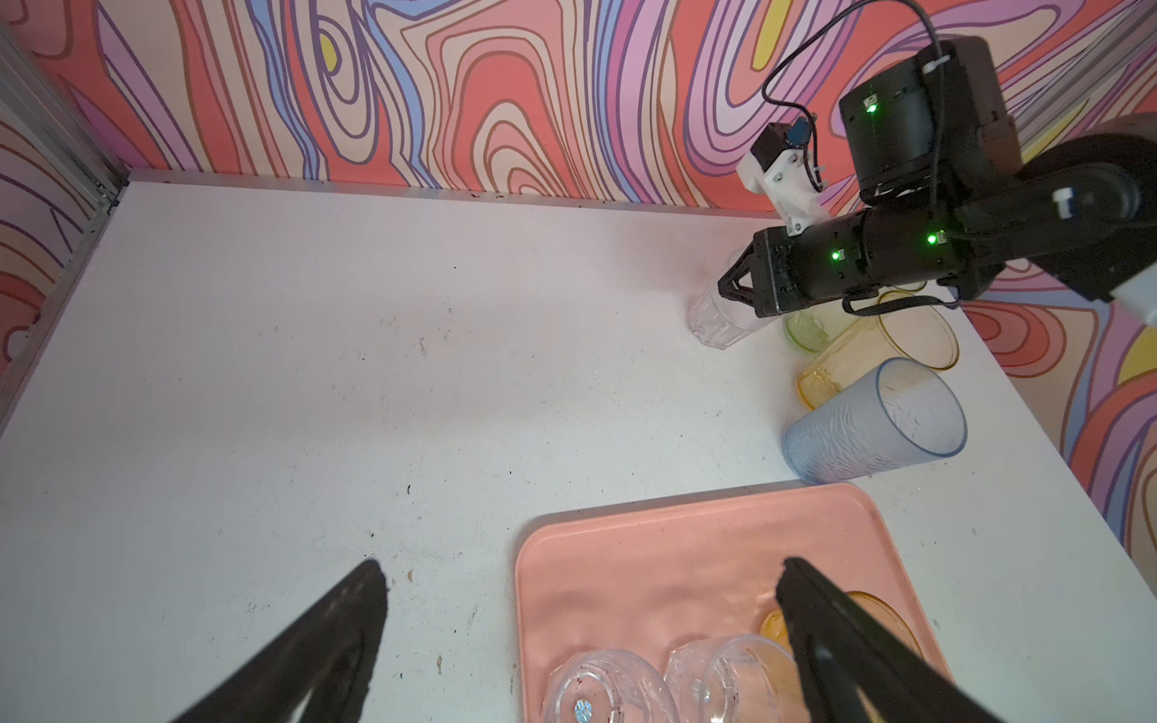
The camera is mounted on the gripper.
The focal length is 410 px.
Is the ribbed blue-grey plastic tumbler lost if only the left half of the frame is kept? yes
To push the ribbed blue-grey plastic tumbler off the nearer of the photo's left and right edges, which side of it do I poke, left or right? left
